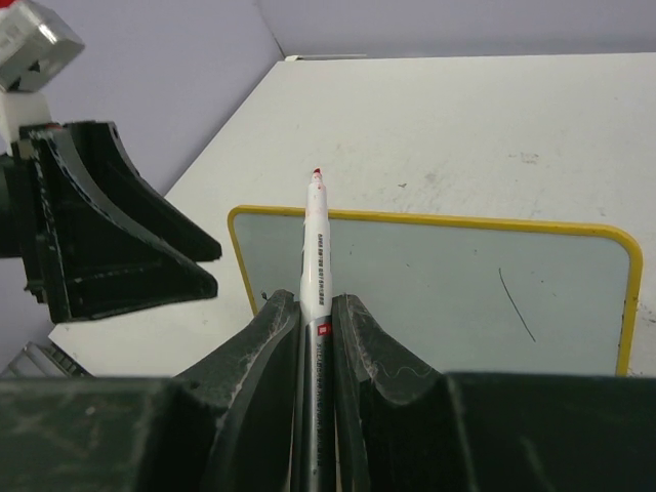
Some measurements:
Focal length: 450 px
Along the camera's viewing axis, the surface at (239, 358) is 9cm out.
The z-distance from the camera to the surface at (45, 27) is 21cm.
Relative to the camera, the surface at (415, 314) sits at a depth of 33cm.
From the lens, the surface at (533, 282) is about 27cm away.
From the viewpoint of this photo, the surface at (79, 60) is 67cm away.
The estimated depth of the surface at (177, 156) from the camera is 85cm.
